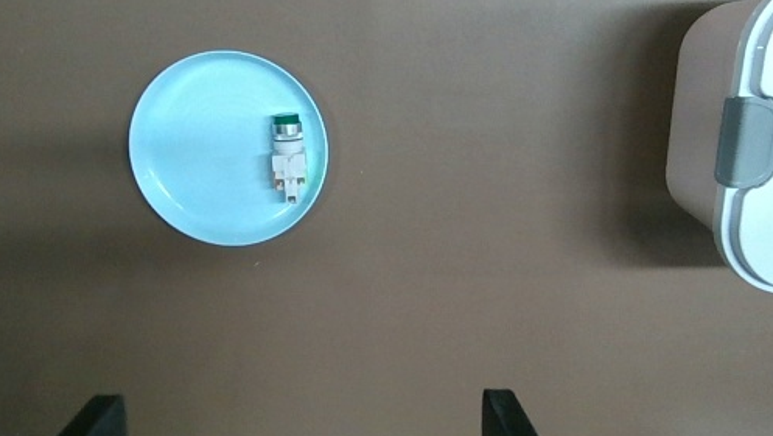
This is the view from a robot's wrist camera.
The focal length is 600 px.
Relative to where the jaws point in the wrist view, the light blue plate @ [201, 125] is 76 millimetres up.
Projected onto the approach axis, the distance from the fingertips to the light blue plate @ [201, 125] comes to 411 millimetres.
In the left-right direction, the light blue plate @ [201, 125] is displaced from the claw by 126 millimetres left.
